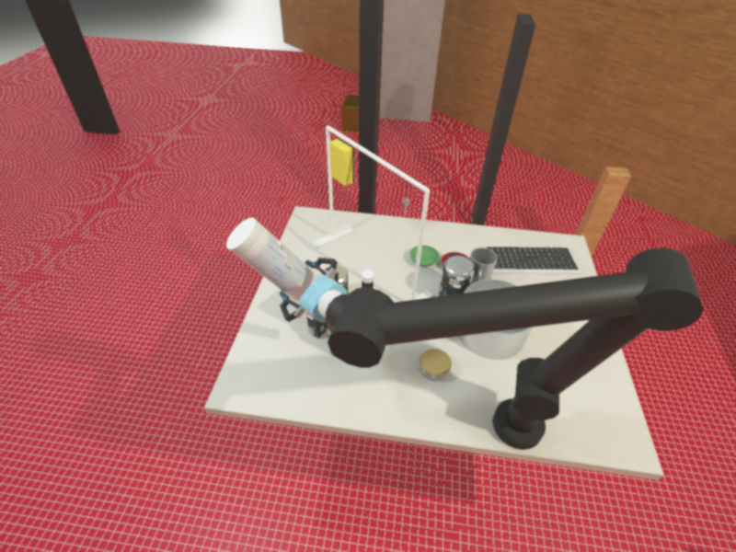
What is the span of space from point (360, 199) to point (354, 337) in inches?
72.99

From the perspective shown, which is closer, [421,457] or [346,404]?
[346,404]

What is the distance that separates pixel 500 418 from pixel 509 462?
0.821 metres

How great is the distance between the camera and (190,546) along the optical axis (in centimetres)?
149.1

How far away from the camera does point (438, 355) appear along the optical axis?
3.825ft

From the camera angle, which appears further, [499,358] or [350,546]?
[350,546]

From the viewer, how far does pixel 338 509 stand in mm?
1586

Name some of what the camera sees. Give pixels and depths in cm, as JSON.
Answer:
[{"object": "sponge", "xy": [341, 161], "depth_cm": 123.2}, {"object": "bowl", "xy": [427, 256], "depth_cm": 149.7}, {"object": "bottle", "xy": [270, 258], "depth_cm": 86.4}, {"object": "can", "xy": [434, 364], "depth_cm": 114.5}]

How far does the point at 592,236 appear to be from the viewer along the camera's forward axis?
2229 mm

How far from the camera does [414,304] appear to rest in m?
0.698

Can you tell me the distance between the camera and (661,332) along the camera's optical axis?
2208 mm

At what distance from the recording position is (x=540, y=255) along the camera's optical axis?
149.4 centimetres

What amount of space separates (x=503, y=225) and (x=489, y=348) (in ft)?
5.911

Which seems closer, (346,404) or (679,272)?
(679,272)

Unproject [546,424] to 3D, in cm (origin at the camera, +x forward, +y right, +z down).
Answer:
(106.9, 43.1, 36.0)

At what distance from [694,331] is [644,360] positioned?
1.236 ft

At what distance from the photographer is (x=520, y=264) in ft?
4.794

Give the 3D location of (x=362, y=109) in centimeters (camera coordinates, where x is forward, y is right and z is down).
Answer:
(209.1, -2.4, -79.1)
